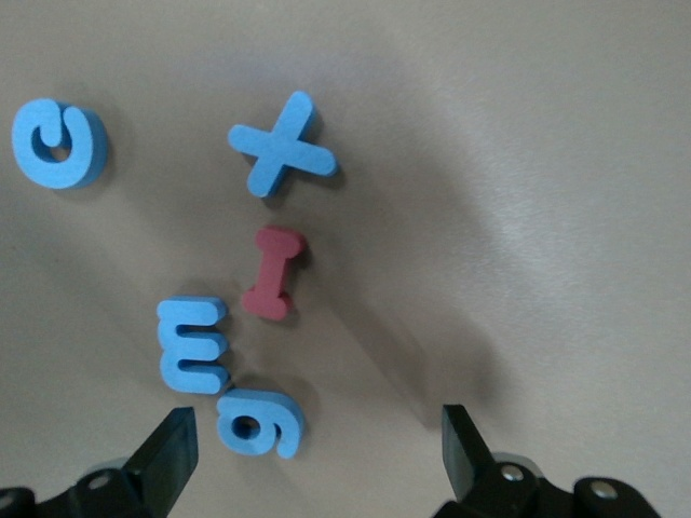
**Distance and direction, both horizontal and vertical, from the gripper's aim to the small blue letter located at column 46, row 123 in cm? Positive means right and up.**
-9.7, 11.0

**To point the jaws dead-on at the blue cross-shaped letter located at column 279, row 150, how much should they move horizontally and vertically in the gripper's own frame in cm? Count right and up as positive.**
-1.3, 9.9

